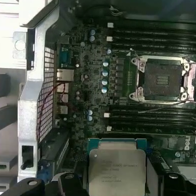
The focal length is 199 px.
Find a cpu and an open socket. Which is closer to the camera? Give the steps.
Cpu: at (117, 167), depth ≈ 14.6 cm
Open socket: at (162, 79), depth ≈ 31.6 cm
Compare the depths: 14.6 < 31.6
Closer to the camera: cpu
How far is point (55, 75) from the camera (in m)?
0.286
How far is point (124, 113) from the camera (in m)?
0.320
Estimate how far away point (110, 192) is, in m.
0.146
